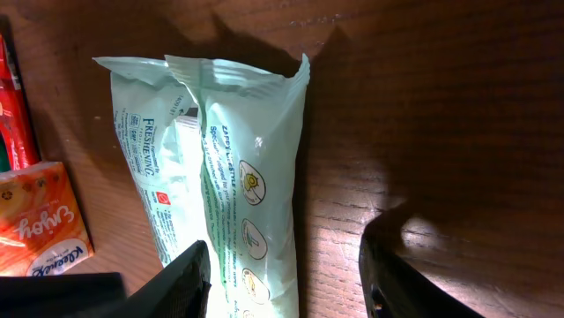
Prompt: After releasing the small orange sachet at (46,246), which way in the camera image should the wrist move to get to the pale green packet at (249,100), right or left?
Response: Right.

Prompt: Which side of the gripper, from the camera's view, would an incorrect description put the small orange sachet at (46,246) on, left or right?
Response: Right.

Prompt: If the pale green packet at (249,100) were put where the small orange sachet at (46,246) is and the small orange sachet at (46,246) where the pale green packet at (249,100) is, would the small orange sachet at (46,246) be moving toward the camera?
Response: Yes.

